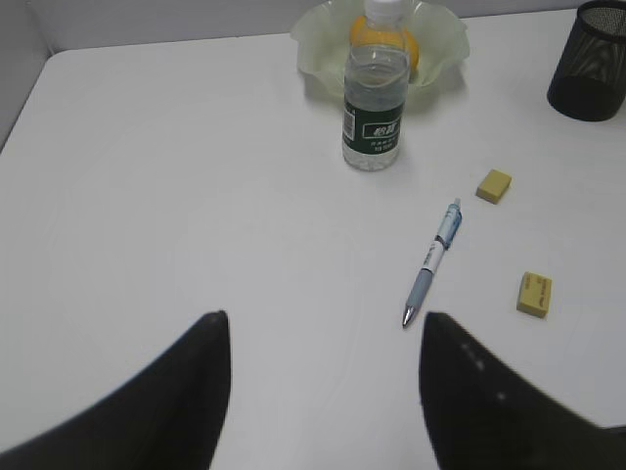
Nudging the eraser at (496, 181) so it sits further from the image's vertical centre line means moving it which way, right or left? Right
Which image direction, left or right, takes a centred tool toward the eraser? Right
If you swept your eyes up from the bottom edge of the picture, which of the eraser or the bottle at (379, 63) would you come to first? The eraser
